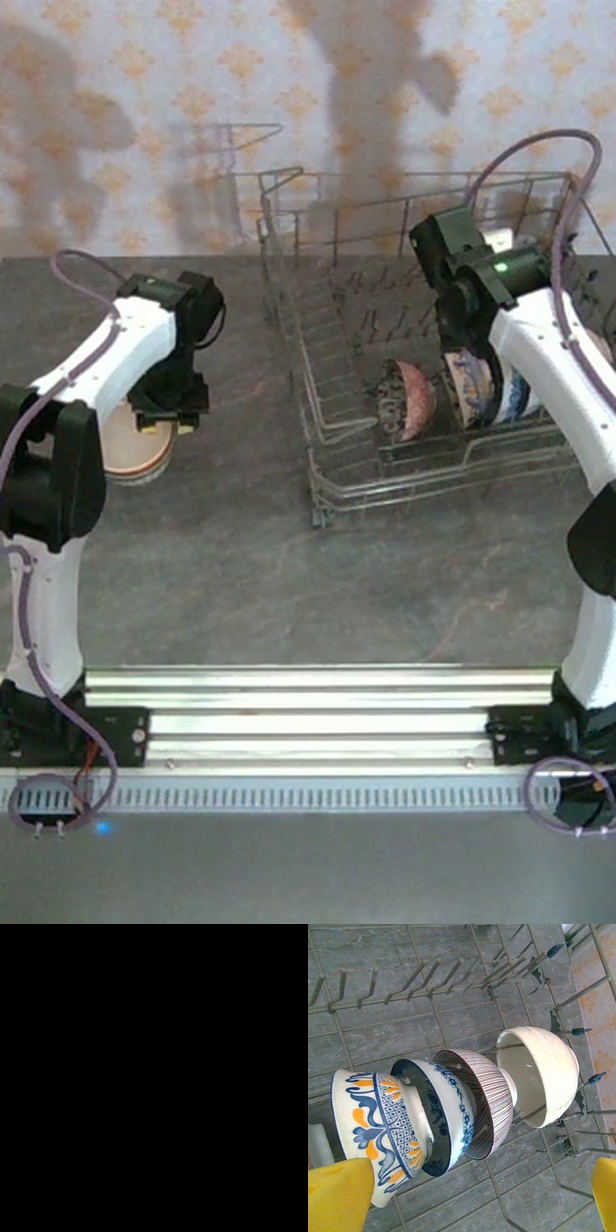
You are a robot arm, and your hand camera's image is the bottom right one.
How far is the dark blue floral bowl near (443, 1110) from the end effector fingertips in centimeters? No need to be exact. Return JSON.

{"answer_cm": 11}

How big is the gap between the gripper tips and the blue-and-orange patterned bowl near (378, 1129) in centimeters? No need to be exact. Return JSON.

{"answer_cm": 11}

how much distance between gripper fingers and the brown striped bowl near (483, 1098)
Report lengths in centimeters. No need to be exact. Return JSON.

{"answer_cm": 12}

How much does the wrist need to advance for the fingertips to be even with the cream bowl near (548, 1071) in centimeters? No need to be exact. Return JSON.

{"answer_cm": 14}

Give the horizontal offset in the image from the fingertips to the cream bowl near (548, 1071). Report lengths in centimeters. No need to be exact. Return JSON. Positive means left.

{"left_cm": -6}

